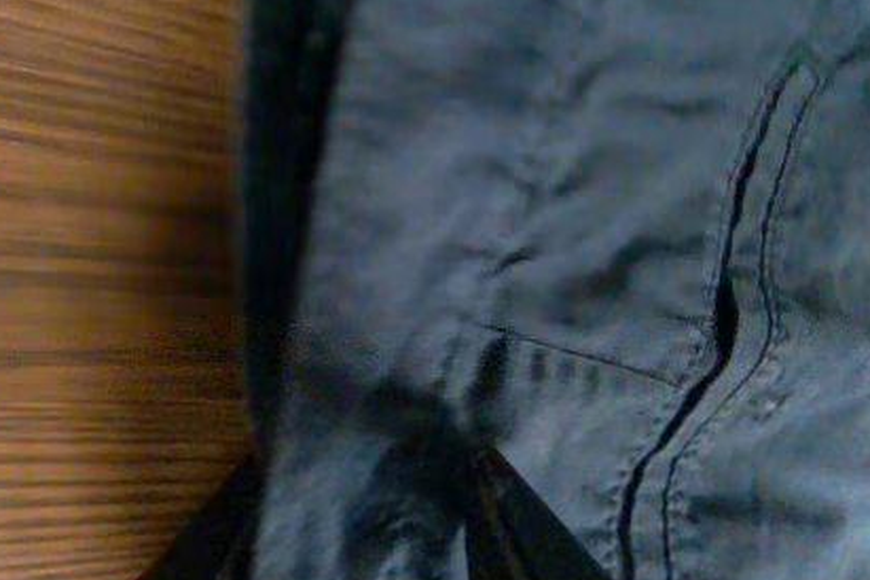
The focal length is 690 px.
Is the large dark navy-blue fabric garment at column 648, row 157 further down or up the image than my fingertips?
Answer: In the image, the large dark navy-blue fabric garment at column 648, row 157 appears further up.
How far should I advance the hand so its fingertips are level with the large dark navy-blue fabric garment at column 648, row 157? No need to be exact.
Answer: 6 cm more.
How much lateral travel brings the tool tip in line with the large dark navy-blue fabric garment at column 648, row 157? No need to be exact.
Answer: Best guess: 5 cm right.
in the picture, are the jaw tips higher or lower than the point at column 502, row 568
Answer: The jaw tips are higher in the picture.
